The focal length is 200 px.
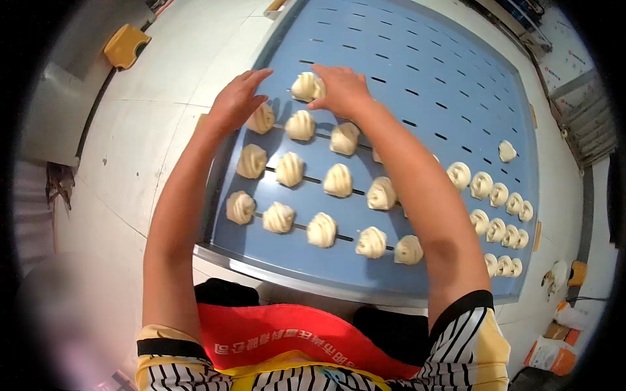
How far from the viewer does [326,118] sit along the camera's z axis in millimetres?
411

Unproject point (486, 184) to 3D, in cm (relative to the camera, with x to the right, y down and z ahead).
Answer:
(41.0, -3.2, 36.4)

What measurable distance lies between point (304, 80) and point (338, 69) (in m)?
0.099

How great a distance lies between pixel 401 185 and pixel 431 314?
16.4 cm

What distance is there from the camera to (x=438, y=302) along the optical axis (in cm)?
17.1

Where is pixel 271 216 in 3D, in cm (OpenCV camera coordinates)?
(-8.4, 3.3, 34.7)

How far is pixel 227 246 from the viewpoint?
38.4 cm

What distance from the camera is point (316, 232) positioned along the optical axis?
13.75 inches

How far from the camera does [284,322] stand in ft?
1.075

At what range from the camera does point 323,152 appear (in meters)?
0.407

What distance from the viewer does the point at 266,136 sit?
405 mm

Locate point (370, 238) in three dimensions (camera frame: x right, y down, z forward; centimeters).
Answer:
(9.4, 7.4, 35.5)

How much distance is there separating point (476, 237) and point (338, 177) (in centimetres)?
24.2

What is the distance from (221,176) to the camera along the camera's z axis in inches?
15.20

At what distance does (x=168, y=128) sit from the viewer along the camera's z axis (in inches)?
25.26
